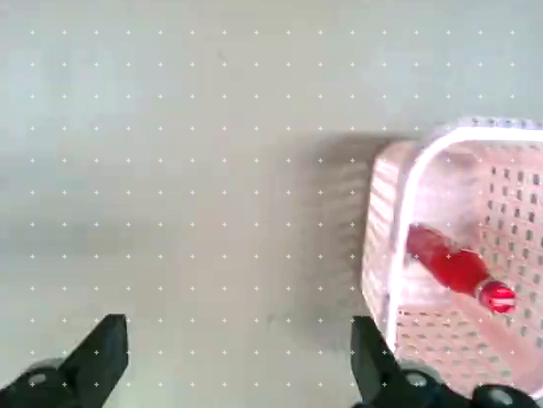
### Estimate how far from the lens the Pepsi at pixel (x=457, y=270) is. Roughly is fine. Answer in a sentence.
The Pepsi at pixel (x=457, y=270) has a depth from the camera of 16 inches.

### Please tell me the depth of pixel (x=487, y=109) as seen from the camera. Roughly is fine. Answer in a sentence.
The camera is separated from pixel (x=487, y=109) by 20 inches.

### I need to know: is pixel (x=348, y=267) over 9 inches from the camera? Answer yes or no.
Yes.

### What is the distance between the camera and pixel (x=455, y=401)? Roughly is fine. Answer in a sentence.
In camera coordinates, pixel (x=455, y=401) has a depth of 4 inches.

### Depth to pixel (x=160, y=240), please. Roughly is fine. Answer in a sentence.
The distance from the camera to pixel (x=160, y=240) is 21 inches.

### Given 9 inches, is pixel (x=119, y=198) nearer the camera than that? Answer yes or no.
No.

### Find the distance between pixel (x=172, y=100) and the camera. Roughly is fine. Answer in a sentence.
Looking through the camera, pixel (x=172, y=100) is about 19 inches away.

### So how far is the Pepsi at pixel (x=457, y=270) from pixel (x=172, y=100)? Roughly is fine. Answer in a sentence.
From the Pepsi at pixel (x=457, y=270) to pixel (x=172, y=100) it is 15 inches.

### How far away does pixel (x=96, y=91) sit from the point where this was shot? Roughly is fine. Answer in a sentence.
The z-distance from the camera to pixel (x=96, y=91) is 19 inches.

